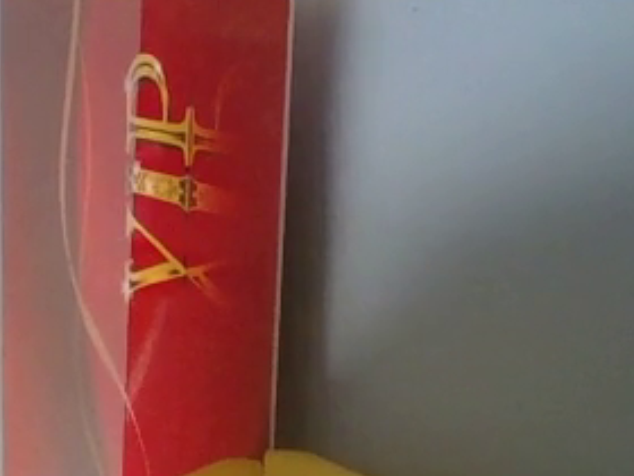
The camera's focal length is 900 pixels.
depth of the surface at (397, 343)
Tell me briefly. Roughly 90 mm from the viewpoint.
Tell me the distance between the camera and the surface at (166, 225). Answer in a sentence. That's 96 mm.
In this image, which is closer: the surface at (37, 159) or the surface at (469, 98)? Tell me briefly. Closer: the surface at (469, 98)
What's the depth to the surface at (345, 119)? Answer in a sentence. It's 89 mm away.
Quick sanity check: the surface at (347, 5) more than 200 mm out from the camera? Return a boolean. false
